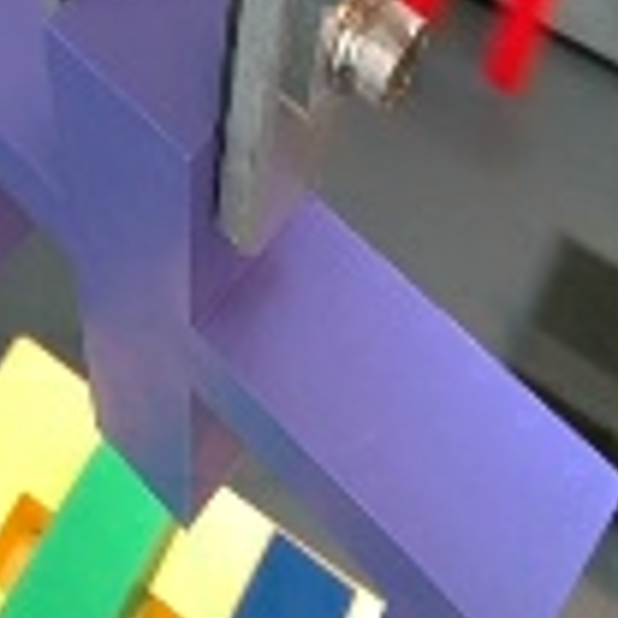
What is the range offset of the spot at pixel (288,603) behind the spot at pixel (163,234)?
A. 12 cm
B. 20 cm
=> B. 20 cm
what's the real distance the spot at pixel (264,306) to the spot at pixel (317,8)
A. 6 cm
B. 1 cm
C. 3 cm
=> A. 6 cm
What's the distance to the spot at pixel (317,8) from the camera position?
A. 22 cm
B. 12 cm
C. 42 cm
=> B. 12 cm
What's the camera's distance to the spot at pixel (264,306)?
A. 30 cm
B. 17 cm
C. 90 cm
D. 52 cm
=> B. 17 cm
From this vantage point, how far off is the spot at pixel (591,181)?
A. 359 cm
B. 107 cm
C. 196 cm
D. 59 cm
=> D. 59 cm
